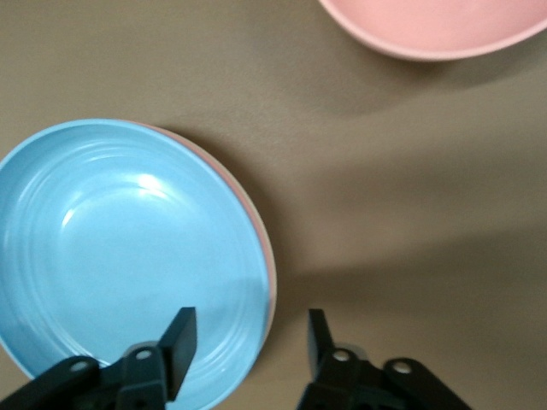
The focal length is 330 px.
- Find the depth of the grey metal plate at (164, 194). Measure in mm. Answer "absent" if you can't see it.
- absent
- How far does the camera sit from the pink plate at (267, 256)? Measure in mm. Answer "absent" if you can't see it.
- Its depth is about 190 mm.
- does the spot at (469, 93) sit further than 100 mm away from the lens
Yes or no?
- Yes.
